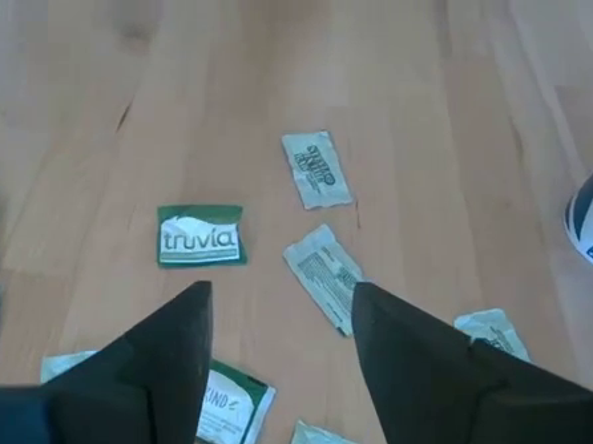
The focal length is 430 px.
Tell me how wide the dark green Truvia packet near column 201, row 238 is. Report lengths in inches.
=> 1.9 inches
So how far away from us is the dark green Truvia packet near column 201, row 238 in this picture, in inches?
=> 10.1 inches
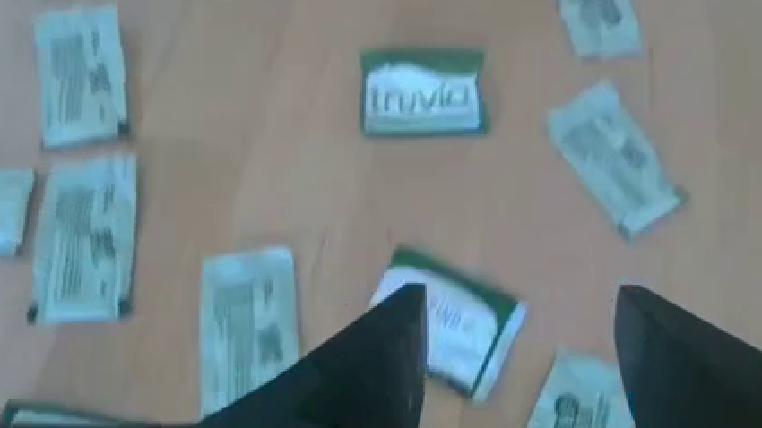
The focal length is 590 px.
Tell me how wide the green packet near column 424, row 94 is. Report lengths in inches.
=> 1.9 inches
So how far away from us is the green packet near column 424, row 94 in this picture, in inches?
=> 9.4 inches
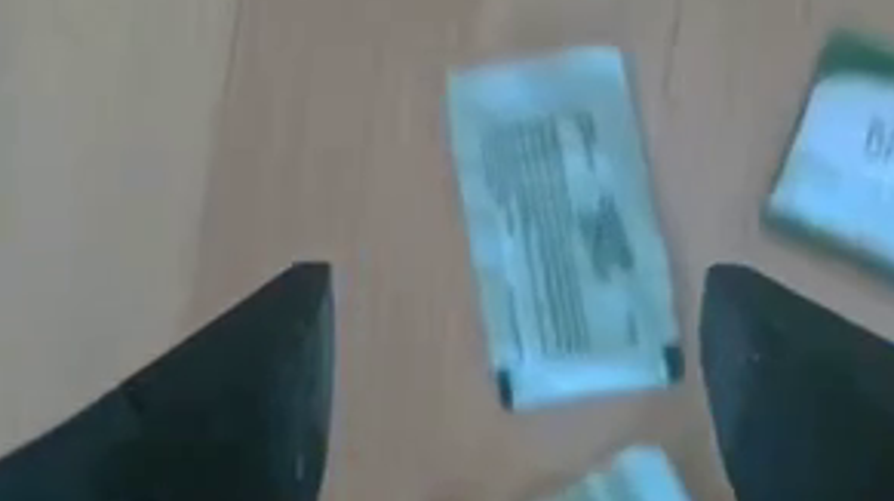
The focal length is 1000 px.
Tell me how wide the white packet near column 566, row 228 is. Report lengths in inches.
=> 1.3 inches
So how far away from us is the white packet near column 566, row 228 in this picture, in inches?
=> 7.0 inches
